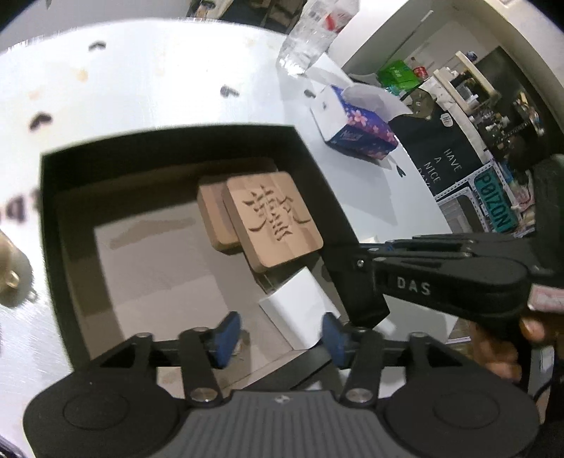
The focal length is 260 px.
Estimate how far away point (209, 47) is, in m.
0.307
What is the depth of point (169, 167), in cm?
18.2
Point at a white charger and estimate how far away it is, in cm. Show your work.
Position in the image: (299, 310)
Edges: (278, 329), (325, 294)
Apparent size = √((325 − 278)² + (329 − 294)²) = 59 px
Physical size ≈ 4.7 cm
Depth = focal length × physical size / apparent size = 260 × 4.7 / 59 = 20.7 cm
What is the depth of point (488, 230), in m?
1.104
